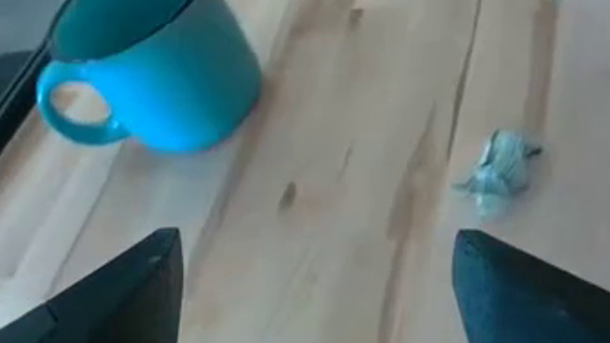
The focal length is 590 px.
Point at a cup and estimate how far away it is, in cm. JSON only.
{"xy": [149, 44], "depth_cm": 31.4}
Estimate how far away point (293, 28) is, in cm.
42.2
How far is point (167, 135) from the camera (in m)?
0.368
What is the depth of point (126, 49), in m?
0.313
